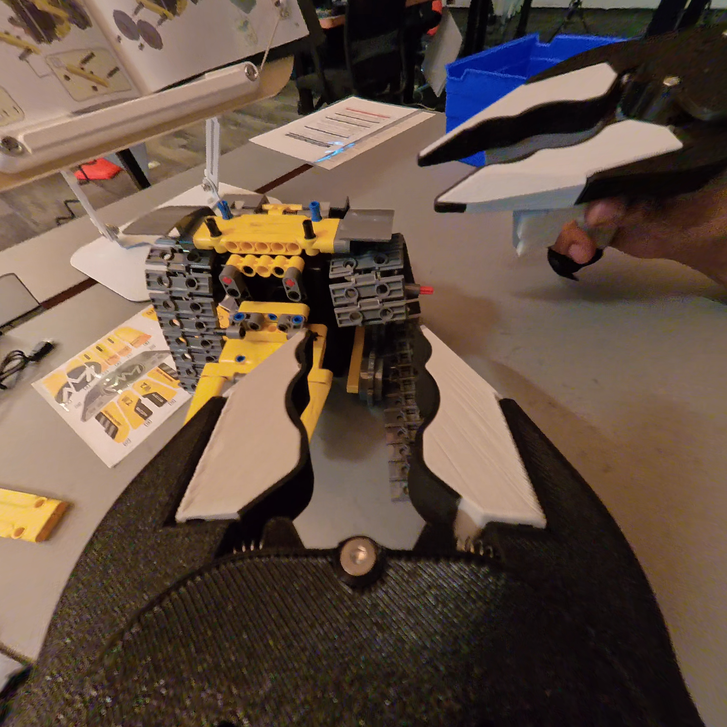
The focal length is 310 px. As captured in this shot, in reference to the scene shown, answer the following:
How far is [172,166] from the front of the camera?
7.716ft

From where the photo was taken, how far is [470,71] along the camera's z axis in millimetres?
365

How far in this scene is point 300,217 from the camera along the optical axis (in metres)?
0.161

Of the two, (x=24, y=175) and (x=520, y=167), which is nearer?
(x=520, y=167)

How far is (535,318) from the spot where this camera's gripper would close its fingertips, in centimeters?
19.0

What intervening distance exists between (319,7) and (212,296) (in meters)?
2.495

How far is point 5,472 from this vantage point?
215 millimetres

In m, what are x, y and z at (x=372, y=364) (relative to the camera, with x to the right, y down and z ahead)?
(0.006, 0.000, 0.203)

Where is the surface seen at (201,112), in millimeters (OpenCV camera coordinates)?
(-141, -219, 265)

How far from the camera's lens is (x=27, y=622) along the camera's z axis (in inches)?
6.45

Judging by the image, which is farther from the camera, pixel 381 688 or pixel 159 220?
pixel 159 220

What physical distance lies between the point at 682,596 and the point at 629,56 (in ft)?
0.898

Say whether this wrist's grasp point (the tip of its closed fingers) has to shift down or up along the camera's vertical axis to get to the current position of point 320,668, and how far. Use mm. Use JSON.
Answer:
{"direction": "down", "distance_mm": 55}

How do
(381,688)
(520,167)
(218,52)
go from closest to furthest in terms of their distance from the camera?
(381,688), (520,167), (218,52)

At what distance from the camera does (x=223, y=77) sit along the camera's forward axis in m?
0.255

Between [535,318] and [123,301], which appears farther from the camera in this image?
[123,301]

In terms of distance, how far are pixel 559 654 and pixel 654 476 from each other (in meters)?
0.211

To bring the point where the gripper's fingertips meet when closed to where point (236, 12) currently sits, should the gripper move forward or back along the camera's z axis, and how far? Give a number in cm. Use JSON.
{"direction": "forward", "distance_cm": 10.5}

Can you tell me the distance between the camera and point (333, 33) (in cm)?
165.8

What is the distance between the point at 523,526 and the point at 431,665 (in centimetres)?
3.1

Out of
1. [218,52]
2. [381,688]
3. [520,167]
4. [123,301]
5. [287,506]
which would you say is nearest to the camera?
[381,688]

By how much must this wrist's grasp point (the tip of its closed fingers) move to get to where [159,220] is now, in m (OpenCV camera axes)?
(-0.107, -0.060, 0.007)

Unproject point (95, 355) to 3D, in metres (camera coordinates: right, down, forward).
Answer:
(-0.240, -0.007, 0.274)

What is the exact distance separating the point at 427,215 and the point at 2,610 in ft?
1.544

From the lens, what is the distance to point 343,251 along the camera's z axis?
0.489 ft

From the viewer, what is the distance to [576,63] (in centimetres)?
16.0
